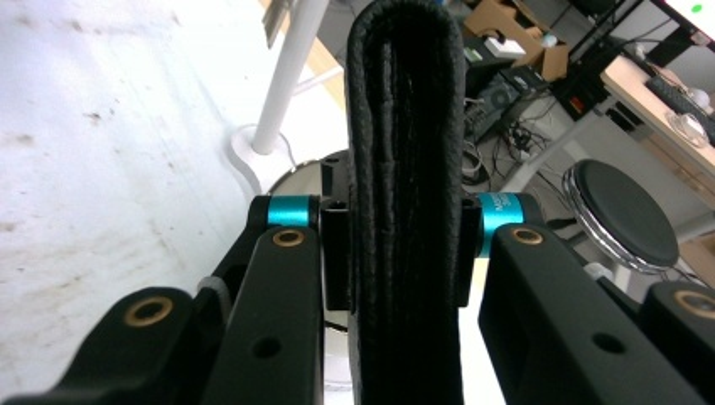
<question>Need depth of the spot at (557, 36) from the camera. Answer in cm. Roughly is fine.</question>
<answer>263</answer>
<question>Need depth of the spot at (262, 115) from the camera. Answer in cm. Roughly is fine.</question>
<answer>32</answer>
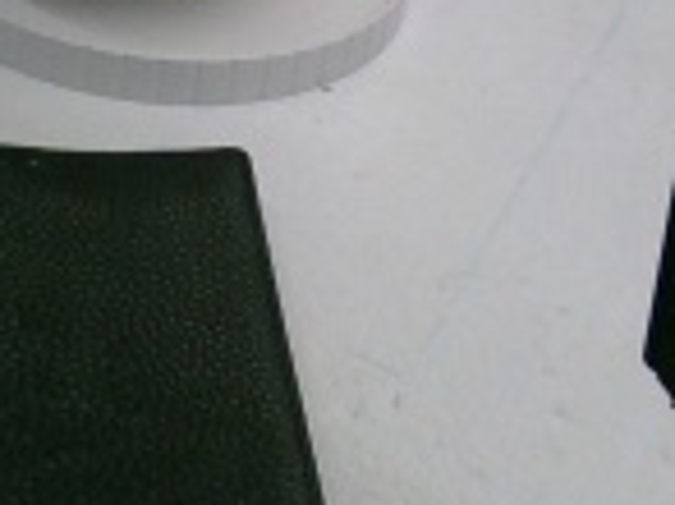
<question>Need depth of the spot at (71, 259) from the camera. Answer in cm. Roughly is fine.</question>
<answer>21</answer>
<question>Need depth of the spot at (571, 185) from the camera. Answer in cm. Roughly is fine.</question>
<answer>29</answer>
